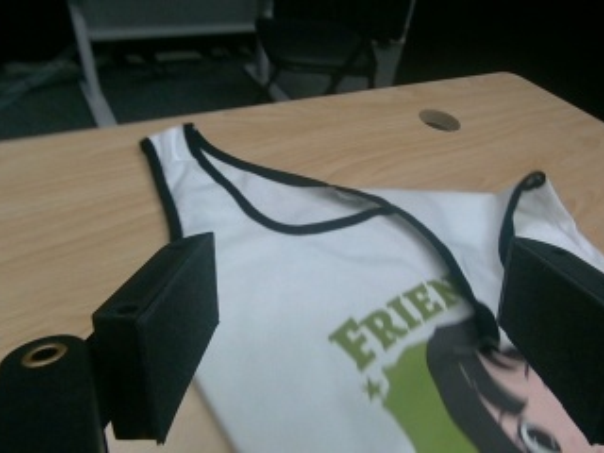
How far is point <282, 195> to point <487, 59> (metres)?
Roughly 0.878 metres.
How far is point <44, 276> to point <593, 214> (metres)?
Roughly 0.454 metres.
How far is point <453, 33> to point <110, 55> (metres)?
Roughly 1.574 metres.
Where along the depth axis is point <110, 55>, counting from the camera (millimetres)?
Roughly 1929 millimetres.
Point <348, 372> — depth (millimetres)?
Roughly 227 millimetres.
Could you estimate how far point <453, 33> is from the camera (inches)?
Roughly 42.3 inches.
